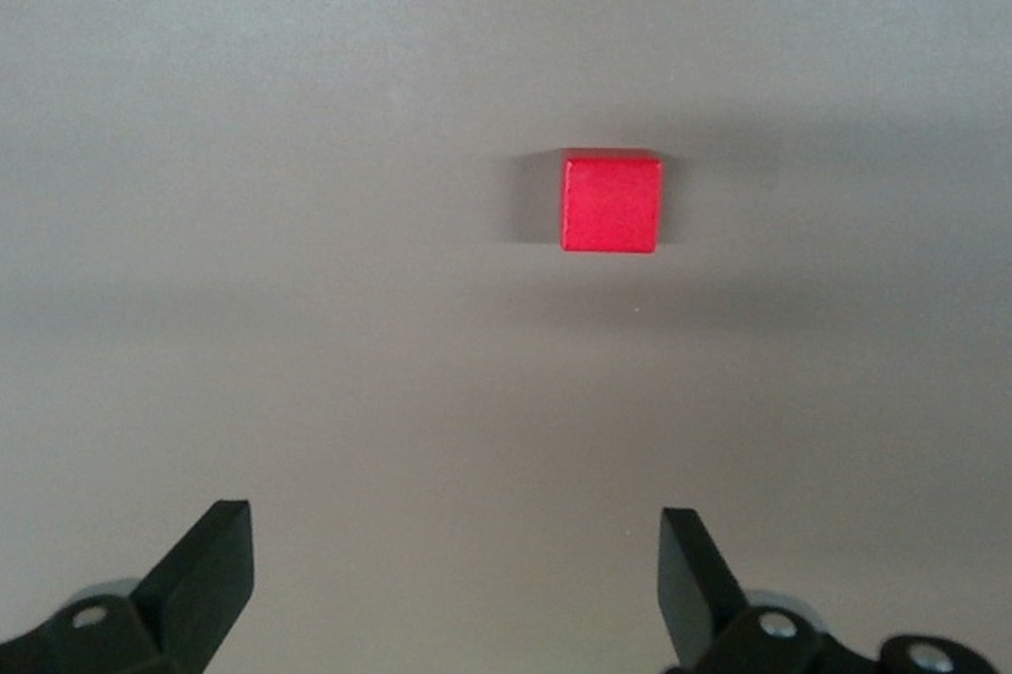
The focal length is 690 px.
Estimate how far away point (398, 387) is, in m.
0.450
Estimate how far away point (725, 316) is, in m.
0.426
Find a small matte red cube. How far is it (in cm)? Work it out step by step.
Position in the image: (611, 186)
Opposite edges: (609, 250), (612, 150)
Apparent size = √((612 − 609)² + (250 − 150)²) = 100 px
Actual size ≈ 5.2 cm
Distance = focal length × actual size / apparent size = 690 × 5.2 / 100 = 35.9 cm
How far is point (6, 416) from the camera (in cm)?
47.0
